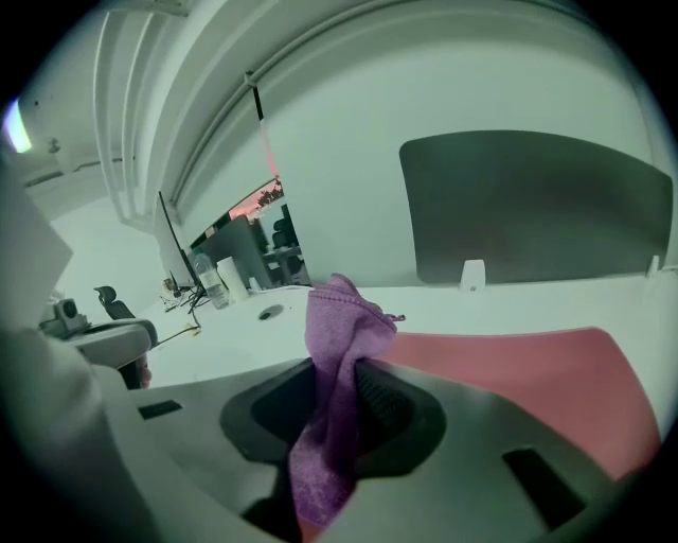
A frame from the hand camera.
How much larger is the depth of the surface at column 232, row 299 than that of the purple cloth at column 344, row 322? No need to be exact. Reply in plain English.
Seen from the camera, the surface at column 232, row 299 lies further off than the purple cloth at column 344, row 322 by about 0.39 meters.

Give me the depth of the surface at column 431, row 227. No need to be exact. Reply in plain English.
From the viewpoint of this photo, the surface at column 431, row 227 is 0.22 meters away.

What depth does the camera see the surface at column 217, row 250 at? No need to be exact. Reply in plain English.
The surface at column 217, row 250 has a depth from the camera of 0.52 meters.

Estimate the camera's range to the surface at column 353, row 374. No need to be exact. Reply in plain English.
The distance between the camera and the surface at column 353, row 374 comes out to 0.09 meters.

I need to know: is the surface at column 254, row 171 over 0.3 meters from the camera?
Yes.

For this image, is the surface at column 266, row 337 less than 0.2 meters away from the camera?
No.

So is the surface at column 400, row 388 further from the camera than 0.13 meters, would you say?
No.

